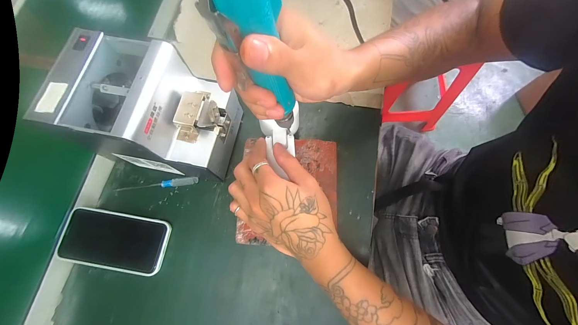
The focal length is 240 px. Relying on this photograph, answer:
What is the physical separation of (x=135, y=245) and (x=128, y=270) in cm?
3.3

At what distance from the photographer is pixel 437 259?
1.379 feet

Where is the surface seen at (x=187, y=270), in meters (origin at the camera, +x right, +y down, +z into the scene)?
(-0.142, 0.152, 0.340)

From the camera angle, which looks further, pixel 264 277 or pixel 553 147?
pixel 264 277

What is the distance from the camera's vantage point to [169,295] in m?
0.332

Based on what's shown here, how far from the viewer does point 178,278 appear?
13.26 inches

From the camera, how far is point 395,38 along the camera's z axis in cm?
28.1

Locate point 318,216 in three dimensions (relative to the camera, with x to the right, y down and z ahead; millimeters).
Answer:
(32, 58, 260)

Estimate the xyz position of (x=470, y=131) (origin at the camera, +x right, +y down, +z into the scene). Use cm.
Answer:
(84.9, -14.6, 114.0)

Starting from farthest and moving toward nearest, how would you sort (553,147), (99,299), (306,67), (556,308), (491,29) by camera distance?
(99,299), (491,29), (553,147), (556,308), (306,67)

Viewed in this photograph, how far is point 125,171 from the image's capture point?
15.01 inches

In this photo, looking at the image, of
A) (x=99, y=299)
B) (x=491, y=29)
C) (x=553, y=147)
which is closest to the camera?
(x=553, y=147)

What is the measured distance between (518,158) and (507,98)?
1219 mm

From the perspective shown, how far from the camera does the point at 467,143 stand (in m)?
1.125

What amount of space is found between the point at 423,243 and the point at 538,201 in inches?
9.36

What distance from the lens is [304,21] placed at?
0.203 m

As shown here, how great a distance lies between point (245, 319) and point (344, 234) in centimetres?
17.8

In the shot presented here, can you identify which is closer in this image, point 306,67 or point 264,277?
point 306,67

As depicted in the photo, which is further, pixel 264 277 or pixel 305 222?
pixel 264 277

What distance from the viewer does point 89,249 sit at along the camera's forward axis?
1.110ft

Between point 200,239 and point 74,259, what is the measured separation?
17.2 centimetres

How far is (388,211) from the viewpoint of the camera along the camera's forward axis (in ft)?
1.679

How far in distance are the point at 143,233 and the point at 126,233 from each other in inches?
0.93
